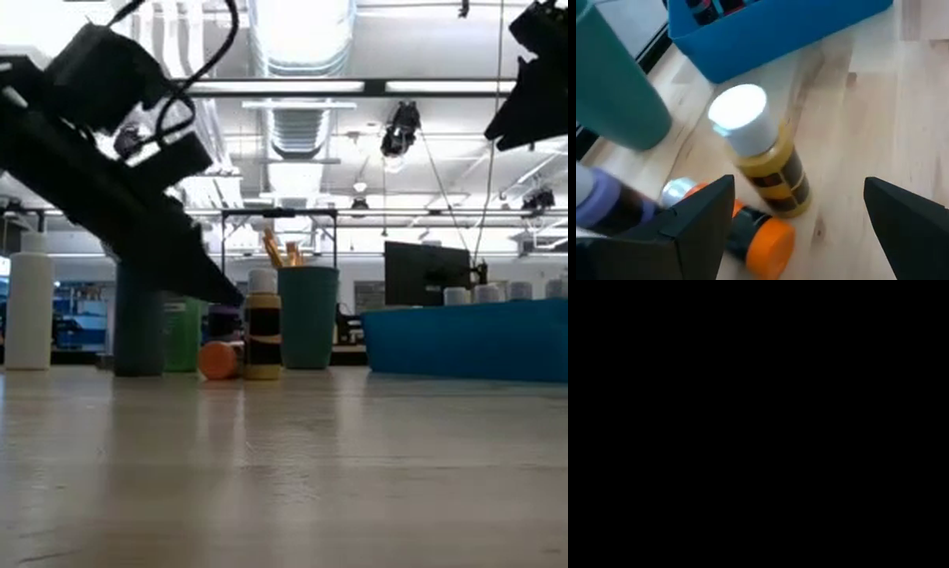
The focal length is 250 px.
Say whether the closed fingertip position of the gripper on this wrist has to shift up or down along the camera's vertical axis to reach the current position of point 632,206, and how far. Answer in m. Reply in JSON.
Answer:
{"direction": "down", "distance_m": 0.021}

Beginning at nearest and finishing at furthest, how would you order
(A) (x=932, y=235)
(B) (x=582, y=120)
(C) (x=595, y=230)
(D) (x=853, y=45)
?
(A) (x=932, y=235)
(C) (x=595, y=230)
(B) (x=582, y=120)
(D) (x=853, y=45)

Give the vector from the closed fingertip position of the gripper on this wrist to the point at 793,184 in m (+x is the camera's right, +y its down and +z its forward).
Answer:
(0.001, 0.005, 0.034)

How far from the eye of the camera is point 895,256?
8.1 centimetres

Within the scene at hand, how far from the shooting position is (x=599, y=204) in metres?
0.142

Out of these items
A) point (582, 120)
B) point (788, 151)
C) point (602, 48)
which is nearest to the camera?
point (788, 151)

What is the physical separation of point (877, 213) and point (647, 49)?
376mm

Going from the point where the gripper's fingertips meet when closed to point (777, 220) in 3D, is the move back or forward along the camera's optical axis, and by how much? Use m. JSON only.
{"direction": "forward", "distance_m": 0.043}

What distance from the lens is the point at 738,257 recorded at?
0.151 m

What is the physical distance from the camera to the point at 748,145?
0.112 m

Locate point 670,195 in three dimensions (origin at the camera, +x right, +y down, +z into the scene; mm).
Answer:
(-66, 40, 184)

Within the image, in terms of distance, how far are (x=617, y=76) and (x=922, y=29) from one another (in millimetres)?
284

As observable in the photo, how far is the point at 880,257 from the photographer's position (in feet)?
0.472

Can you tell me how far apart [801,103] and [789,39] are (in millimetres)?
83

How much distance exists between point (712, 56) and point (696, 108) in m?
0.058

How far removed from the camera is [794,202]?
6.18 inches

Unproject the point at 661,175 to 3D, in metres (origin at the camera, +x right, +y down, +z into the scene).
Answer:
(-0.094, 0.033, 0.239)

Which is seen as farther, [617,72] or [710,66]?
[710,66]

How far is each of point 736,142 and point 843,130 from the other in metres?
0.121

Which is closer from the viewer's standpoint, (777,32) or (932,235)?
(932,235)

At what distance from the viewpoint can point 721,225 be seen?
9.0cm

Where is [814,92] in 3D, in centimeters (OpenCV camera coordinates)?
(5.0, -4.6, 23.8)

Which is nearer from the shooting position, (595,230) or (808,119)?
(595,230)

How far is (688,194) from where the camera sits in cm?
17.9

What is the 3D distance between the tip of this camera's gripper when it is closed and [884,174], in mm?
93

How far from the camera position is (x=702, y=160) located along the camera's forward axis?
0.233 metres

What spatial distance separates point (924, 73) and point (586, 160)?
1.156 ft
